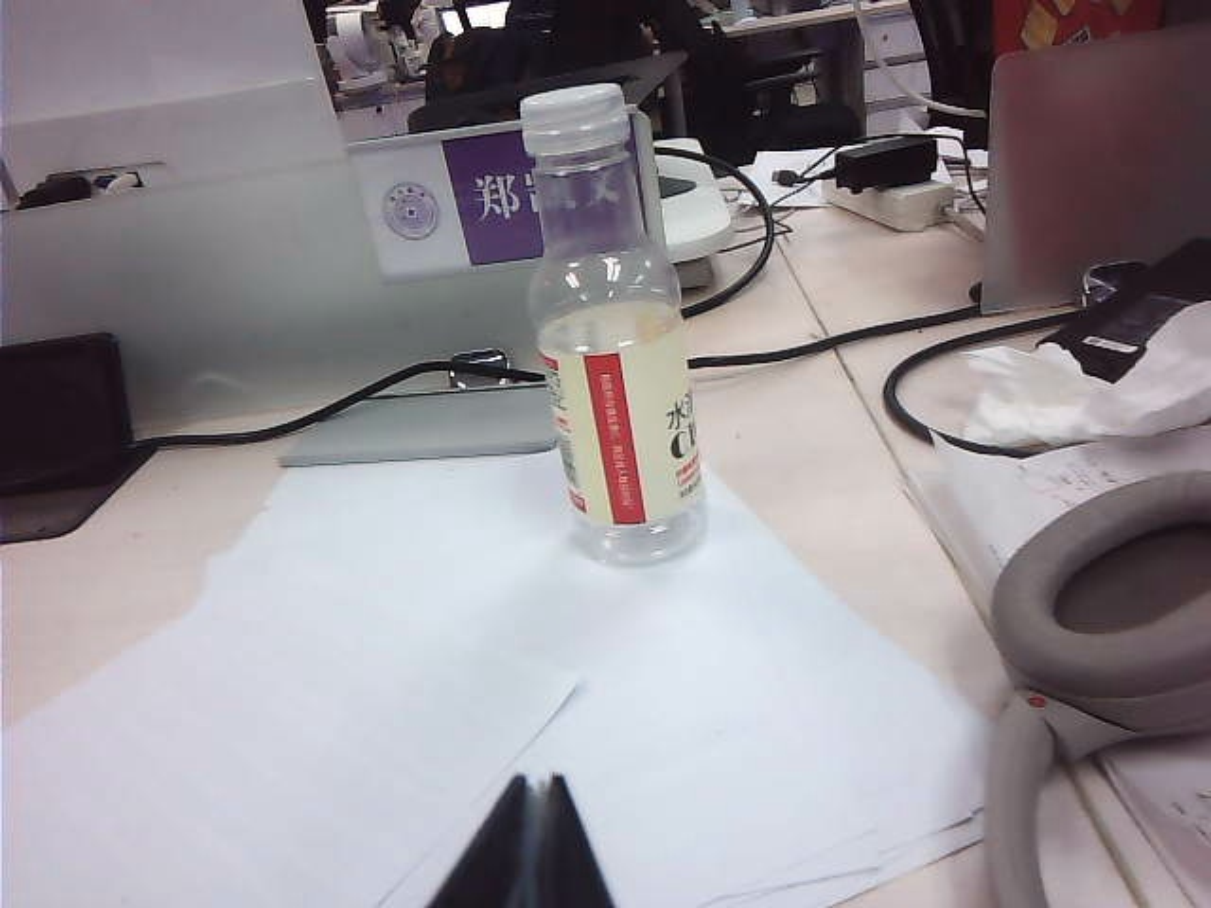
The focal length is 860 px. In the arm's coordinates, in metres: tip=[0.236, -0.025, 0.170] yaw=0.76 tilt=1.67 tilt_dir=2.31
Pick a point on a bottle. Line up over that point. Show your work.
Bottle: at (610, 341)
Going straight down, the gripper lands: below the image
Gap right in the image ~ -0.004 m
Gap up in the image ~ 0.259 m
Image right, in the arm's axes = (cos(yaw), sin(yaw)) = (cos(0.76), sin(0.76)) = (0.725, 0.689)
Image up, in the arm's axes = (-sin(yaw), cos(yaw)) = (-0.689, 0.725)
Move = gap right * image right + gap up * image up = -0.004 * (0.725, 0.689) + 0.259 * (-0.689, 0.725) = (-0.181, 0.185) m
New position = tip + move = (0.236, -0.025) + (-0.181, 0.185) = (0.055, 0.160) m
Length of the move = sqrt((-0.181)**2 + 0.185**2) = 0.259 m
Lined up before moving (within 0.02 m)? 0.259 >= 0.02, so no
